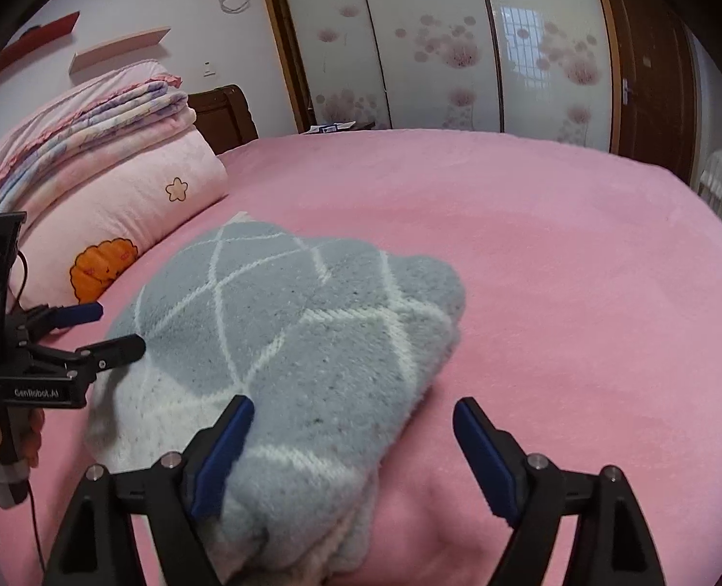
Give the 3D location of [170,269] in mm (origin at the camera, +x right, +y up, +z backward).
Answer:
(-146, 21, -194)

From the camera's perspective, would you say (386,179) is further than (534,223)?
Yes

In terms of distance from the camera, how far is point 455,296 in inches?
5.21

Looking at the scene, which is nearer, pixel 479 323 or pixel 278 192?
pixel 479 323

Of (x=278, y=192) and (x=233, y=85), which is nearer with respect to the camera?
(x=278, y=192)

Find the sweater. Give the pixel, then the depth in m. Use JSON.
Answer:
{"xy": [304, 333], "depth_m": 0.123}

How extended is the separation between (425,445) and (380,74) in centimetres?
198.3

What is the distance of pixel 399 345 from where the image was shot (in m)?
0.110

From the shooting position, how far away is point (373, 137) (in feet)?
3.379

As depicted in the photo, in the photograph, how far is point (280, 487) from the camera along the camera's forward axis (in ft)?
0.231

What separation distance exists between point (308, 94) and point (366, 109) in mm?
472

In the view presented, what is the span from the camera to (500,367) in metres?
0.213

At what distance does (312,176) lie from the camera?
72.3cm

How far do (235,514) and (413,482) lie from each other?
0.132m

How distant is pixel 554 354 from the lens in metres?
0.209

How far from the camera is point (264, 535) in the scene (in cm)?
6.6

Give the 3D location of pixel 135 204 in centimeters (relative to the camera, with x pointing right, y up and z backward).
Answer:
(-47.8, 20.3, -48.0)

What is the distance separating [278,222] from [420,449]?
45.3 cm
